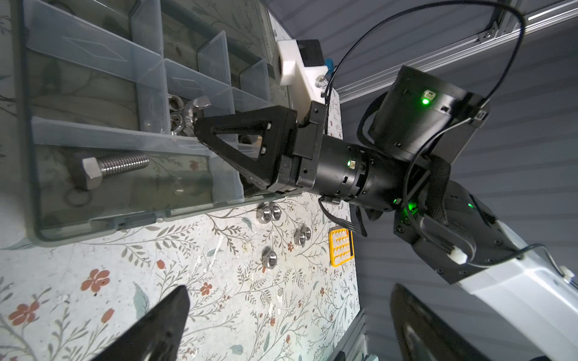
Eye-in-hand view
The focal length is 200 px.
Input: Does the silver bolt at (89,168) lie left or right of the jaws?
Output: left
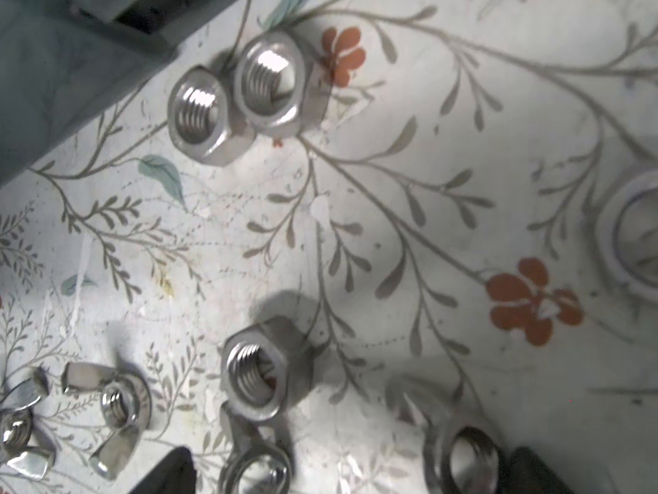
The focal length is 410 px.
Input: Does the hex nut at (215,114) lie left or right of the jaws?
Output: left
